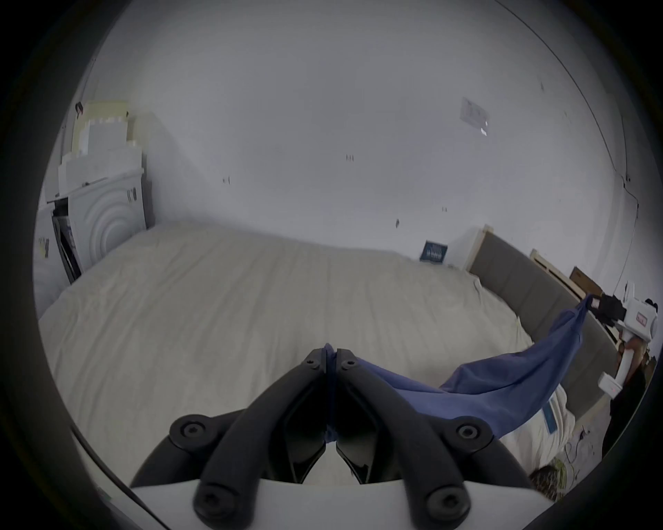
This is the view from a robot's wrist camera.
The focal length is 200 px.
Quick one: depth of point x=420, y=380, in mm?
410 millimeters.

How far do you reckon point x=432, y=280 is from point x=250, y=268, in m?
0.828 meters.

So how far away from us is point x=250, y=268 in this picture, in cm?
69.0 centimeters.

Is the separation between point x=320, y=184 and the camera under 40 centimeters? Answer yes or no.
No.

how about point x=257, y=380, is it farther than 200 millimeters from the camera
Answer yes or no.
Yes.

